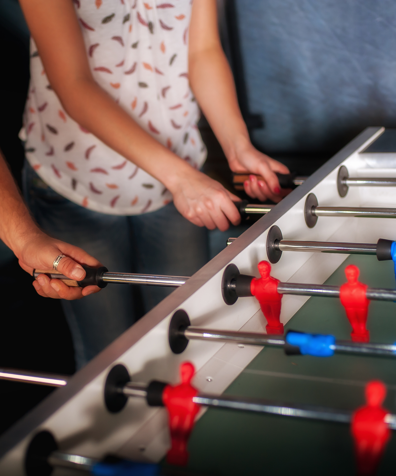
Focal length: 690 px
I need the actual distance from the chrome rod at column 273, row 408 to the blue jeans at column 118, row 255, not the on-screen one.
A. 1.6 m
B. 0.8 m
C. 0.6 m
D. 1.1 m
B
Figure out whether the spot at column 371, row 160 or the black rubber handle grip at column 93, row 277 is nearer the camera.
A. the black rubber handle grip at column 93, row 277
B. the spot at column 371, row 160
A
The spot at column 391, row 72 from the black rubber handle grip at column 93, row 277, distance?
A. 1.7 m
B. 1.1 m
B
